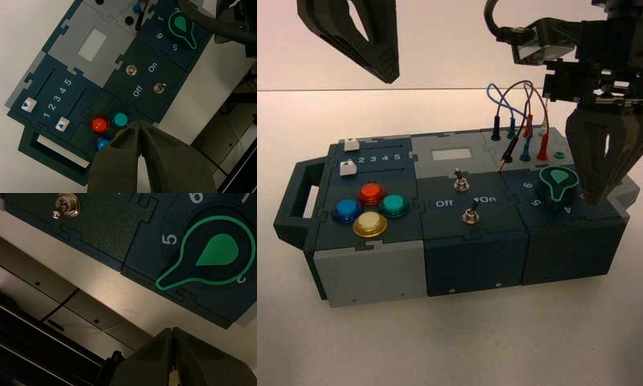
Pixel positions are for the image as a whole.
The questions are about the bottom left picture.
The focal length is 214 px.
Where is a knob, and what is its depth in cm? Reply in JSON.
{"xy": [210, 253], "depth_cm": 12.2}
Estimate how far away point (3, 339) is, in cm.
31.9
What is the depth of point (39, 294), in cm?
44.3
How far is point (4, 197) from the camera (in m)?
0.156
